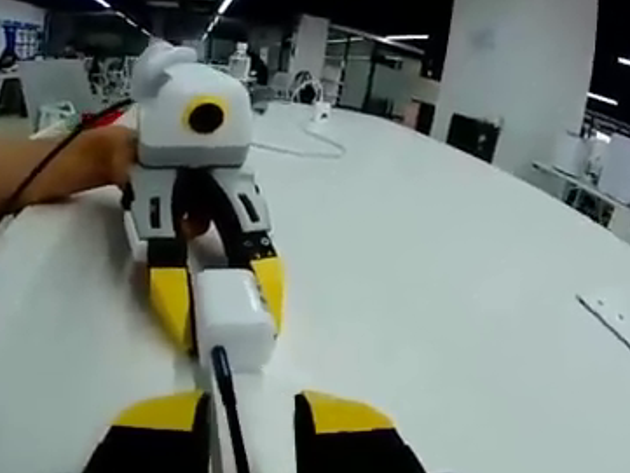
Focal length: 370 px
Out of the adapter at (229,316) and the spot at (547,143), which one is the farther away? The more distant is the spot at (547,143).
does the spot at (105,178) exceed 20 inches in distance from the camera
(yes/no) No
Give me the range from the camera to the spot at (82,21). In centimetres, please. 446.7 centimetres, roughly.
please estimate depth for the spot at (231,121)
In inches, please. It's about 9.2 inches away.
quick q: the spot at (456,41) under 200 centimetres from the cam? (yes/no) No
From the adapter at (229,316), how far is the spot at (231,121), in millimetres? Best guess: 131 millimetres.
